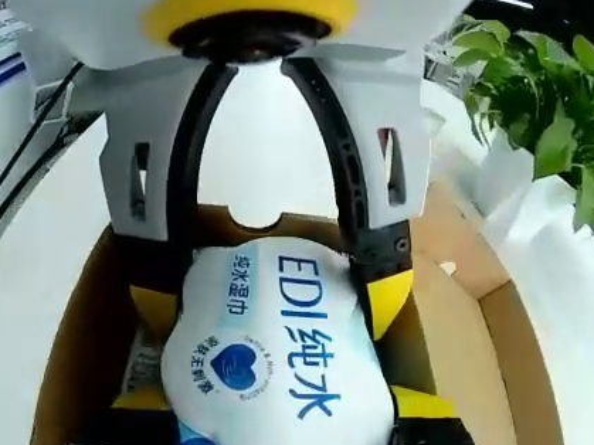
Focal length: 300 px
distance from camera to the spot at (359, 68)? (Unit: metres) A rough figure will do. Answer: 0.07 m.
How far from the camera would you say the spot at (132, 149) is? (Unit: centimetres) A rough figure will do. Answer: 8 cm.
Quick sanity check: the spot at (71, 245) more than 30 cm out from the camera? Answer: No.
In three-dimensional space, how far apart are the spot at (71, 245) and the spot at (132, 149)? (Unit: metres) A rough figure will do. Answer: 0.21 m.
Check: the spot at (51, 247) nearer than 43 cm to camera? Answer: Yes.
